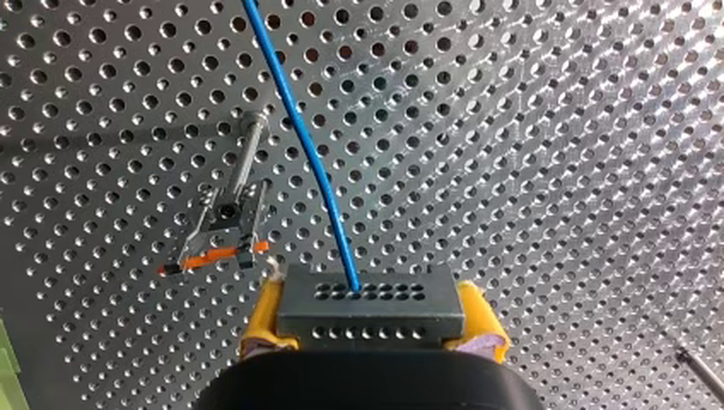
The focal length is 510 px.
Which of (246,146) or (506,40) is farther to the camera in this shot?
(506,40)

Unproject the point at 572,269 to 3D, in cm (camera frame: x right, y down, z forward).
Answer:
(16.1, 3.8, 39.8)

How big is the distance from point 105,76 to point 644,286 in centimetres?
41.5

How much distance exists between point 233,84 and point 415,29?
0.115 m

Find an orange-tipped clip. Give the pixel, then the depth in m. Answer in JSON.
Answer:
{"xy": [222, 221], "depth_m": 0.221}

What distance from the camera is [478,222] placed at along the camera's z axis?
37.1cm

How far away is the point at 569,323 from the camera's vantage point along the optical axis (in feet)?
1.386

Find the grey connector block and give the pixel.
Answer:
[371,299]

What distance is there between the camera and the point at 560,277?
0.400 m

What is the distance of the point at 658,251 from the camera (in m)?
0.397

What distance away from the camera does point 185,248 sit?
0.187 meters

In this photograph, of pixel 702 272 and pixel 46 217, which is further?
pixel 702 272

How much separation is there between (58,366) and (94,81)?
230mm

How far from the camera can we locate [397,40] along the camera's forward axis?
30.9 cm

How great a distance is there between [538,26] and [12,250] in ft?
1.225

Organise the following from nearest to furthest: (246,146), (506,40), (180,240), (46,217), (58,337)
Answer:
(180,240)
(246,146)
(506,40)
(46,217)
(58,337)

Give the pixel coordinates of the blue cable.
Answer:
(309, 154)

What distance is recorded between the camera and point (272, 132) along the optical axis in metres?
0.328

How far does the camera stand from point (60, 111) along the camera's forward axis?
0.312 meters

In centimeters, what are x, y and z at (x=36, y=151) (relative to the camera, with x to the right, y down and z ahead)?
(-20.4, -4.3, 32.2)
